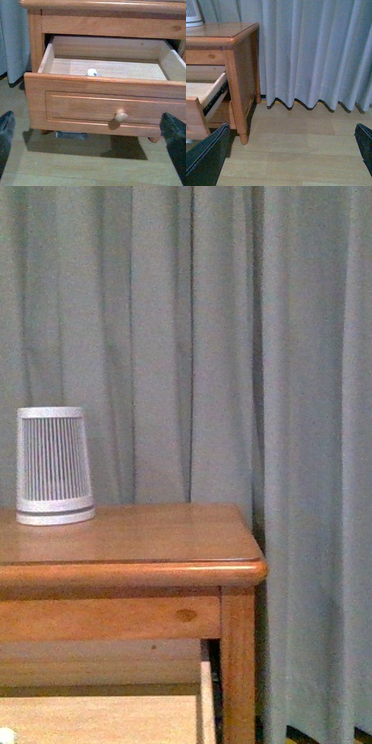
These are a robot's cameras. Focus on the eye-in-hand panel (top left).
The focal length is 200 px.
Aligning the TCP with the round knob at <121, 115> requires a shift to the right.
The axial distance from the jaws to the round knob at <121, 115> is 8 inches.
